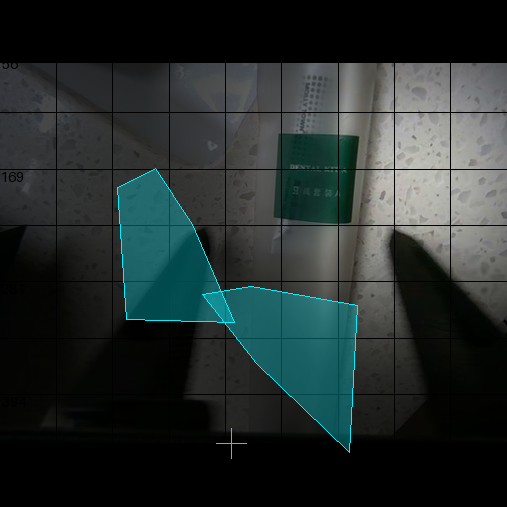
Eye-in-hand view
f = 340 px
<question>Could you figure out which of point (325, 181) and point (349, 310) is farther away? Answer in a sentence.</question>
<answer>In terms of distance to the camera, between point (325, 181) and point (349, 310) the larger belongs to point (349, 310).</answer>
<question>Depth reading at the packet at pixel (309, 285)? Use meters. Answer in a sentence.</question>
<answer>In this image, the depth of the packet at pixel (309, 285) is roughly 0.122 m.</answer>
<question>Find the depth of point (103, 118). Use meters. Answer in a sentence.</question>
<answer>From where the picture was taken, point (103, 118) is about 0.129 m away.</answer>
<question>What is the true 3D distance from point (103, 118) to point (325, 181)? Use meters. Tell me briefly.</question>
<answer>The Euclidean distance from point (103, 118) to point (325, 181) measures 0.085 m.</answer>
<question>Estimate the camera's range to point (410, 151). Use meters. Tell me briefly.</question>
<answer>From the lens, point (410, 151) is about 0.117 m away.</answer>
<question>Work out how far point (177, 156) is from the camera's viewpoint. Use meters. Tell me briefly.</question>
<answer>Along the camera's viewing axis, point (177, 156) is 0.131 m out.</answer>
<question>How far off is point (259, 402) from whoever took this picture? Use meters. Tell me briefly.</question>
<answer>The distance from the camera to point (259, 402) is 0.143 m.</answer>
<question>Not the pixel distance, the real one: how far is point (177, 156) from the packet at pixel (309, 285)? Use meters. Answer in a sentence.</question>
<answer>The segment joining point (177, 156) and the packet at pixel (309, 285) has a length of 0.068 m.</answer>
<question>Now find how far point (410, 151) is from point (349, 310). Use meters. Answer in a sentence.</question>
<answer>Point (410, 151) lies at a distance from point (349, 310) of about 0.064 m.</answer>
